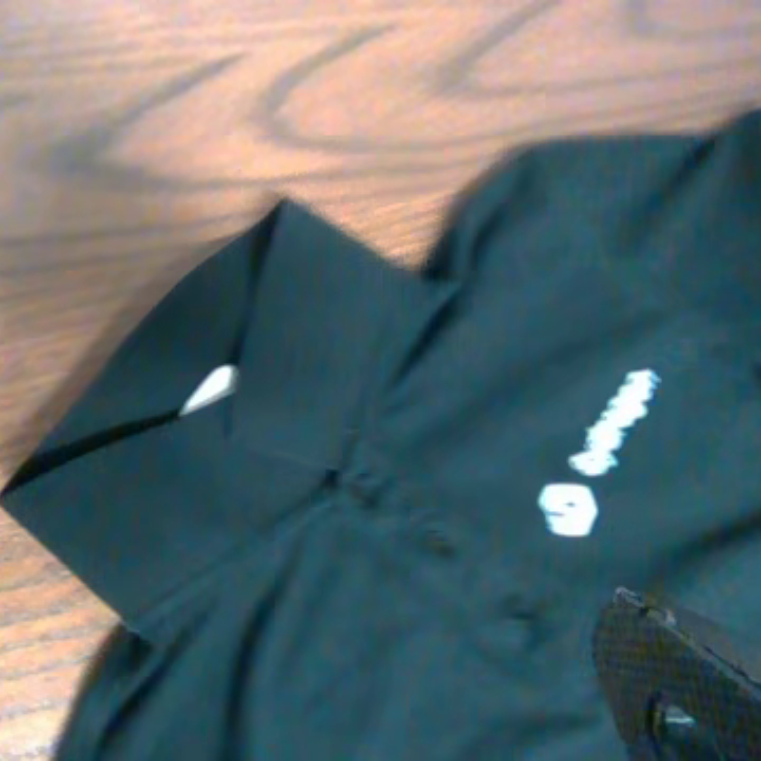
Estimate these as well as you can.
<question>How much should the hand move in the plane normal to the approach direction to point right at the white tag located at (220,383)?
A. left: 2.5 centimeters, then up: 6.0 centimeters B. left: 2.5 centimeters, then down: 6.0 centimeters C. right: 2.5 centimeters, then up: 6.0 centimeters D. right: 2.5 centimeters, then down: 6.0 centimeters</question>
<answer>B</answer>
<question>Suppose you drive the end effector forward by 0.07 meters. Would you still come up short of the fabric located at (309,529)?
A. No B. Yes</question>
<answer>B</answer>
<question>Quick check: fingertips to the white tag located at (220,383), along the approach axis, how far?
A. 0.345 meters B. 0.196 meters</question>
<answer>B</answer>
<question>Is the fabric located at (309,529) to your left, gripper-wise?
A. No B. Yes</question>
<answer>A</answer>
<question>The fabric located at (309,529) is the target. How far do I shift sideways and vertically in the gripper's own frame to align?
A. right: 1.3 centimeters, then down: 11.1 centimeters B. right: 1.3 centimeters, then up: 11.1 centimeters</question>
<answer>A</answer>
